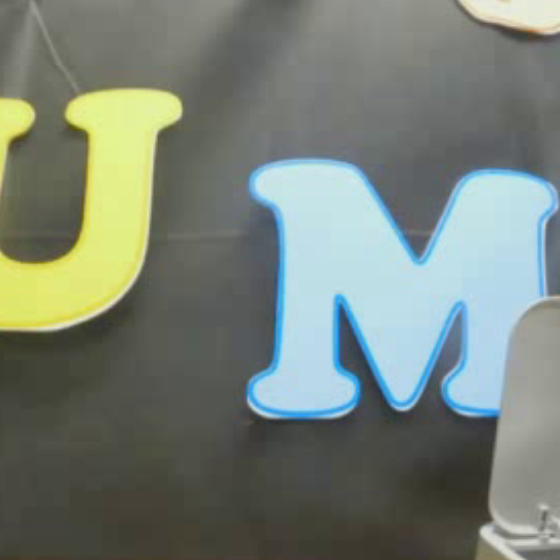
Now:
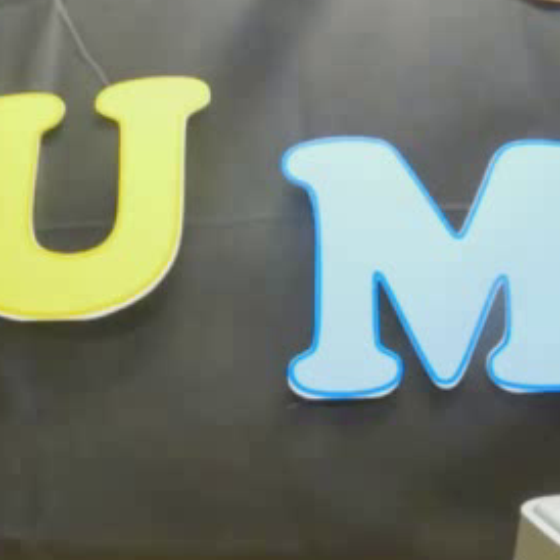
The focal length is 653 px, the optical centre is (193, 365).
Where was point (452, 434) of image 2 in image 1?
[407, 456]
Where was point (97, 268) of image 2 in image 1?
[60, 280]
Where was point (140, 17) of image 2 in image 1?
[115, 27]
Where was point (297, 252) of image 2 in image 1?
[261, 271]
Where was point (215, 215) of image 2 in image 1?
[181, 231]
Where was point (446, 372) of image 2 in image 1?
[402, 395]
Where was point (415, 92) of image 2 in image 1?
[385, 117]
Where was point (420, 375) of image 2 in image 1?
[376, 397]
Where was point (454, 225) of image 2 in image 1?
[416, 251]
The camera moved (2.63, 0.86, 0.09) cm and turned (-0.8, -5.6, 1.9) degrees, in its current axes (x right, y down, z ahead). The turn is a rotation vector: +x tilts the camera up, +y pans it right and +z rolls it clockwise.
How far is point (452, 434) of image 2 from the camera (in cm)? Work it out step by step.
In image 1: (407, 456)
Lens distortion: too large to triangulate
Depth ≈ 69.1 cm
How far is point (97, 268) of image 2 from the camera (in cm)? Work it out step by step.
In image 1: (60, 280)
Lens distortion: too large to triangulate
Depth ≈ 74.5 cm
